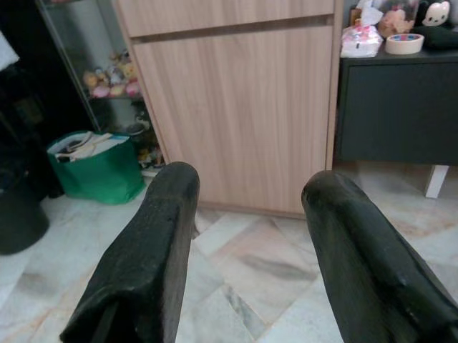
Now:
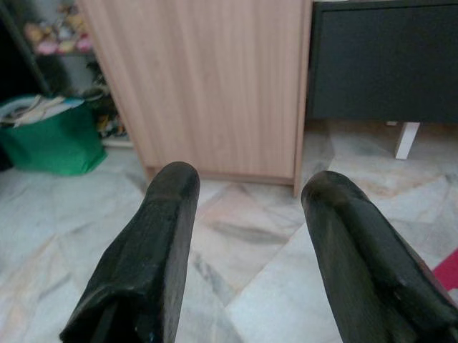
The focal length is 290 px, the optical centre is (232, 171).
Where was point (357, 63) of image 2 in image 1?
[384, 110]
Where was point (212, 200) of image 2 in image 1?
[243, 233]
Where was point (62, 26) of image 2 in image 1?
[114, 72]
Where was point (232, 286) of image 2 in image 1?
[262, 321]
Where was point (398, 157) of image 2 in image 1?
[428, 196]
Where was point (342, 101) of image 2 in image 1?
[369, 144]
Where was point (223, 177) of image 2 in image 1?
[254, 211]
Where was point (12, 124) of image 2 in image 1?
[68, 158]
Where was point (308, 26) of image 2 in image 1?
[336, 83]
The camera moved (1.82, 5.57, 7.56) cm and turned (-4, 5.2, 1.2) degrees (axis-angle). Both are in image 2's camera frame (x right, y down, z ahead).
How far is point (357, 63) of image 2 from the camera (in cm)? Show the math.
Match in image 1: (384, 110)
Lens distortion: small
Corrected for the turn = (384, 110) rotated by (4, -5.2, -1.2) degrees = (353, 89)
Shift in y = 89 − 63 = 26 px
Pixels from centre = 89 − 171 = -82 px
Depth = (focal length × move down − pixels from centre × move ahead) ÷ shift = (290 × 5.57 − (-82) × 7.56) ÷ 26 = (1615.3 − (-619.92)) ÷ 26 = 2235.22 ÷ 26 = 86.0 cm
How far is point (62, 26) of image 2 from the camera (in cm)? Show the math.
Match in image 1: (114, 72)
Lens distortion: small
Corrected for the turn = (114, 72) rotated by (4, -5.2, -1.2) degrees = (76, 47)
Shift in y = 47 − 26 = 21 px
Pixels from centre = 47 − 171 = -124 px
Depth = (focal length × move down − pixels from centre × move ahead) ÷ shift = (290 × 5.57 − (-124) × 7.56) ÷ 21 = (1615.3 − (-937.44)) ÷ 21 = 2552.74 ÷ 21 = 121.6 cm
